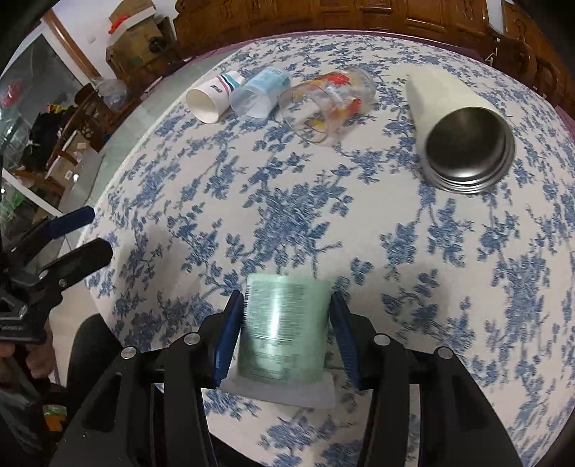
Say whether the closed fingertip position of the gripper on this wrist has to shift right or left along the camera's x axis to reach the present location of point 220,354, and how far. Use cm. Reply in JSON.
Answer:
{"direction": "left", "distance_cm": 2.5}

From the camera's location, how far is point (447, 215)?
0.151 meters

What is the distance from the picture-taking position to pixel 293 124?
243 millimetres

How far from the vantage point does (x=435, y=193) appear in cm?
16.1

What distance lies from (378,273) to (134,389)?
0.158 m

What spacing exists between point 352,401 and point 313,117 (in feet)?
0.948

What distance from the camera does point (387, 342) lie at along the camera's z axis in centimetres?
7.0

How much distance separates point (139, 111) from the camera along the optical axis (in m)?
0.544

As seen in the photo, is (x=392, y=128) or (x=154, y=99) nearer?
(x=392, y=128)

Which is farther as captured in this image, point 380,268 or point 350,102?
point 350,102

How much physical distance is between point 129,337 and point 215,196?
0.192 metres

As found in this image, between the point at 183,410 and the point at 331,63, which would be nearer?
the point at 183,410

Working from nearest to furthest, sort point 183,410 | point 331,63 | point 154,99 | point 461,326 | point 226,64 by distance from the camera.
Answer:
point 183,410, point 461,326, point 331,63, point 226,64, point 154,99

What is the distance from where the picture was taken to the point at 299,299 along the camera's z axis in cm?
9.8

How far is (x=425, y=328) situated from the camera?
12.5 cm

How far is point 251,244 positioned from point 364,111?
8.20 inches

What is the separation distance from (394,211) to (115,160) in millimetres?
605

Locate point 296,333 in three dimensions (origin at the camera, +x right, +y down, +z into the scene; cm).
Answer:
(0.4, 4.0, 9.3)

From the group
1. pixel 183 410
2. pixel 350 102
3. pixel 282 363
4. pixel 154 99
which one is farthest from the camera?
pixel 154 99

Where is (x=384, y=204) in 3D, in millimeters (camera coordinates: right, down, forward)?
(83, -32, 171)

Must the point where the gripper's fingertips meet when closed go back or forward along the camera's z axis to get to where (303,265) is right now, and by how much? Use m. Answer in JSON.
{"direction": "forward", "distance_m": 0.041}

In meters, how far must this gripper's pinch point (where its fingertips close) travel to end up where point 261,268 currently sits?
0.056

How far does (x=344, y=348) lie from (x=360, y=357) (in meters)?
0.016

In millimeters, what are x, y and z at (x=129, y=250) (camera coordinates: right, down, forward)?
(-208, 10, 240)

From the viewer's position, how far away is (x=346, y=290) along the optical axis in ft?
0.505

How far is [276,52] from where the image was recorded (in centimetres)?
39.9

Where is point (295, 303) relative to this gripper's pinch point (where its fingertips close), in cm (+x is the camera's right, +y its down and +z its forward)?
(0.3, -0.9, -3.2)
